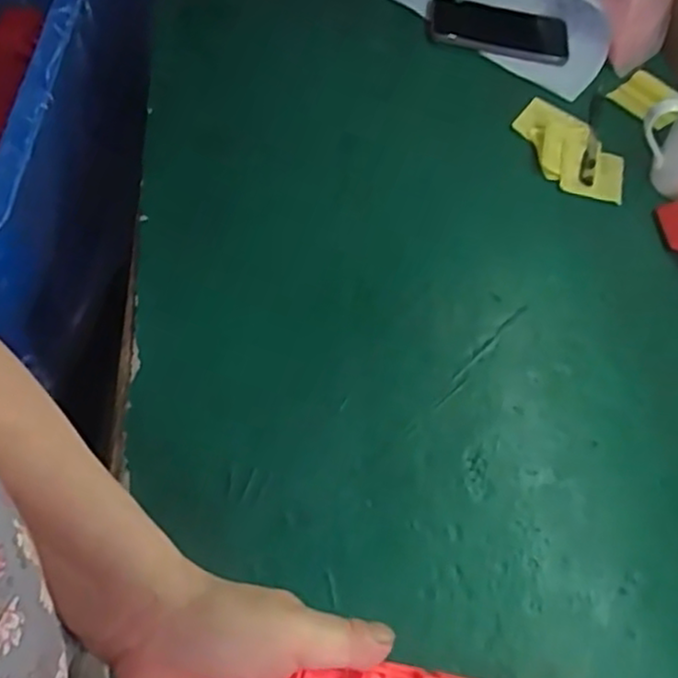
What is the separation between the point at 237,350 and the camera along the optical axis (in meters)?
0.597

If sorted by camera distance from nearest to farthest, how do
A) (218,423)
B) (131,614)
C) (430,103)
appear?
(131,614), (218,423), (430,103)

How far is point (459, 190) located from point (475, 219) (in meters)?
0.042

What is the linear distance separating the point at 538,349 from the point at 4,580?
473 millimetres

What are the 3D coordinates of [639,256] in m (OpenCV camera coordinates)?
(0.281, -0.078, 0.661)

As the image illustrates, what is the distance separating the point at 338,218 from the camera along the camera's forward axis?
0.663m

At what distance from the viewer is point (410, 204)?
687 mm

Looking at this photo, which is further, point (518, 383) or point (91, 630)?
point (518, 383)

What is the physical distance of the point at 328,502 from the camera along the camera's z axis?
20.70 inches

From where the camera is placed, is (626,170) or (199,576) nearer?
(199,576)

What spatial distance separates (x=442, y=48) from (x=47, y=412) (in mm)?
637

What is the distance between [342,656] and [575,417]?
13.50 inches

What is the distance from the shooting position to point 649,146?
2.183ft

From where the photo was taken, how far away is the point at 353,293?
24.25 inches

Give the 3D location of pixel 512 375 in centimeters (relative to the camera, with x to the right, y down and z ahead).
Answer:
(14.3, 3.0, 58.8)

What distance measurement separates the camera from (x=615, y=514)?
54.3cm

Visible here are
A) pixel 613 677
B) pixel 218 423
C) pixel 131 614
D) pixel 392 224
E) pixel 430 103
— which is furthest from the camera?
pixel 430 103

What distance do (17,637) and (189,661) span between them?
8.0 centimetres

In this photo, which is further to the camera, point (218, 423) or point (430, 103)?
point (430, 103)

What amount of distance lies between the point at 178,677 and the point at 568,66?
71.9 centimetres

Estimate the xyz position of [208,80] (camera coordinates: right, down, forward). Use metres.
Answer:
(-0.138, -0.273, 0.740)

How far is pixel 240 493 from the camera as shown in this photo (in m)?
0.525

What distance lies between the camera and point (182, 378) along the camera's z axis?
0.580 meters
